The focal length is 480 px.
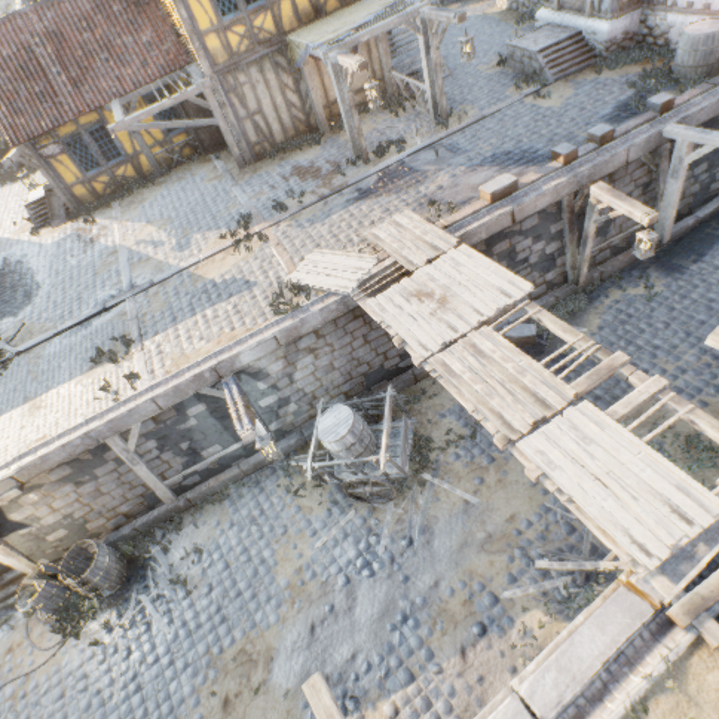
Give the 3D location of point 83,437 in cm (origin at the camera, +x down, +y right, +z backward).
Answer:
(161, -571, -955)

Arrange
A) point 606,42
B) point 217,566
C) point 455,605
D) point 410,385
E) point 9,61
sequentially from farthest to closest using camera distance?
point 9,61 > point 606,42 > point 410,385 > point 217,566 > point 455,605

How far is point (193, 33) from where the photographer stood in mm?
13204

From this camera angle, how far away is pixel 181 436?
35.2 feet

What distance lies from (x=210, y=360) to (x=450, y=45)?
1640 centimetres

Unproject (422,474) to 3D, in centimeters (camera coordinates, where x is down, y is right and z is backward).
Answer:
(256, 137, -1073)

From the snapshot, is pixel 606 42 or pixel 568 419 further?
pixel 606 42

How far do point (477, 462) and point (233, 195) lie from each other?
11.0 metres

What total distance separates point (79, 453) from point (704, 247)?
16.2 m

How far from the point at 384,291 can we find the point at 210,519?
685 centimetres

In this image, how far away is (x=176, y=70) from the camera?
1571 centimetres

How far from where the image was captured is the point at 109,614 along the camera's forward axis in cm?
1042

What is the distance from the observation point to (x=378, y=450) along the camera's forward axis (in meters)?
10.5

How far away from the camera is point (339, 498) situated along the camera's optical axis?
35.8ft

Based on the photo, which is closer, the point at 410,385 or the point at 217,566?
the point at 217,566

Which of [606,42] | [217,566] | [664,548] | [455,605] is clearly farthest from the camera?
[606,42]

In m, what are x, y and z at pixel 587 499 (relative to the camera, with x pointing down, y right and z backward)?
(1.75, 2.83, -6.14)

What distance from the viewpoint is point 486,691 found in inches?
317

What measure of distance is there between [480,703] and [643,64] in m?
16.0

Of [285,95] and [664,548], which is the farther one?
[285,95]

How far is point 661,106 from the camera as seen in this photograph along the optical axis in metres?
11.4

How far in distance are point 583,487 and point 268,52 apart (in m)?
14.8

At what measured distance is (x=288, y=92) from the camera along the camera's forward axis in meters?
15.3
